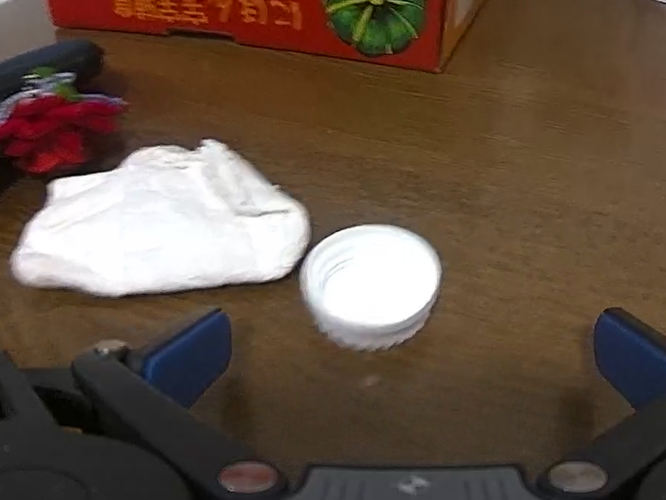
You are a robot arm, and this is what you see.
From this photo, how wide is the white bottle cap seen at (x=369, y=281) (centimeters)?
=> approx. 4.1 cm
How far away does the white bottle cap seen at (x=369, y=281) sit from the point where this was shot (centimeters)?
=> approx. 16.7 cm
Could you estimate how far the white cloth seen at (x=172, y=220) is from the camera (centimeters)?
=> approx. 19.0 cm
